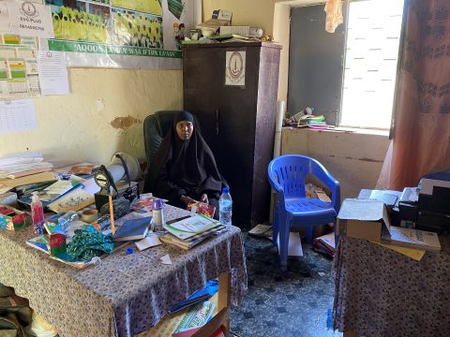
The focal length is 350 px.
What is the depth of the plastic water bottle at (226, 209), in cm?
224.8
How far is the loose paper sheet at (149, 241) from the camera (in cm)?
145.6
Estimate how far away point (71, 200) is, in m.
1.812
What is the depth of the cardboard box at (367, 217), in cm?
164.3
